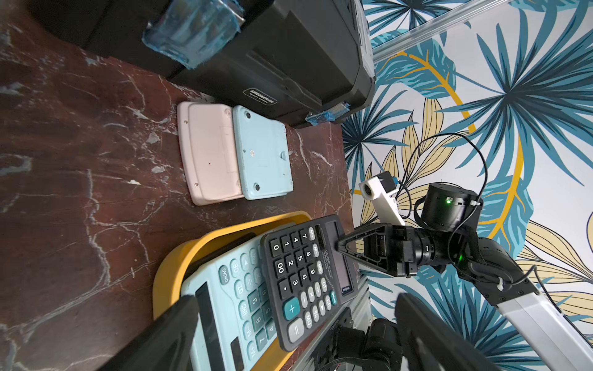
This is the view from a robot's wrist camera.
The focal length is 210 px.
> How should the jaws travel relative to themselves to get to the light blue calculator at (235, 330)? I need it in centimeters. No need to be exact. Positive means right and down and forward.
(-6, 13, 6)
> how far in front of the tool tip is the black calculator at (311, 286), along the approach
I need it in centimeters. No need to be exact.
12
> In which direction and by how much should the end effector translate sideways to align with the black calculator at (311, 286)? I need it in centimeters. No need to be exact. Use signs: + is right.
2
